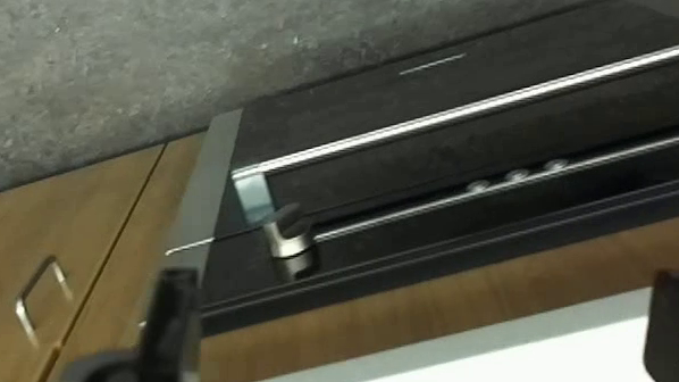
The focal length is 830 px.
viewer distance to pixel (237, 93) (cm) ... 130
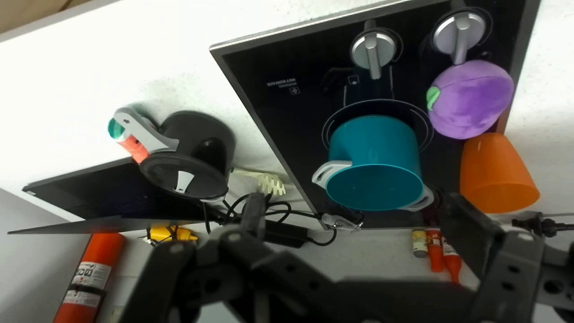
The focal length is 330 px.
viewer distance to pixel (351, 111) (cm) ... 40
